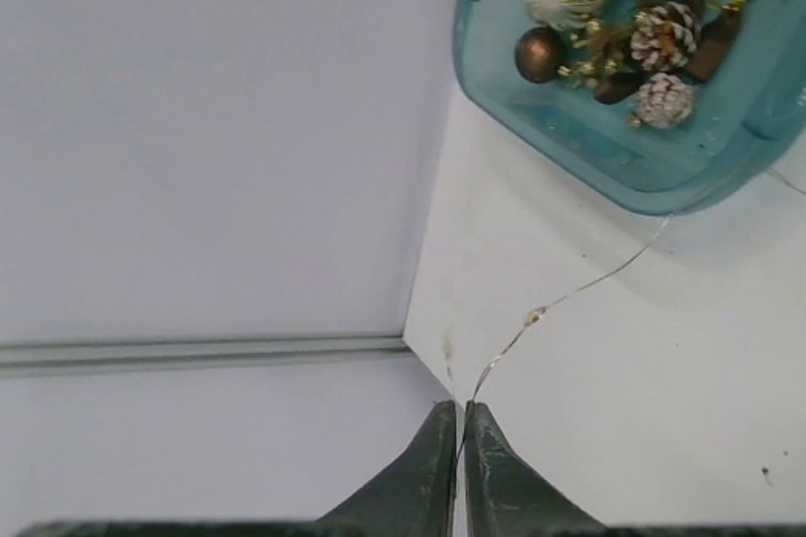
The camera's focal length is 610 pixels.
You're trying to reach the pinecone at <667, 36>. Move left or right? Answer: Right
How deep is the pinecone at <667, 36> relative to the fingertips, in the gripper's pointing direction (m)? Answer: 0.343 metres
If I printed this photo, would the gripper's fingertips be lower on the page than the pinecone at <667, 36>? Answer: Yes
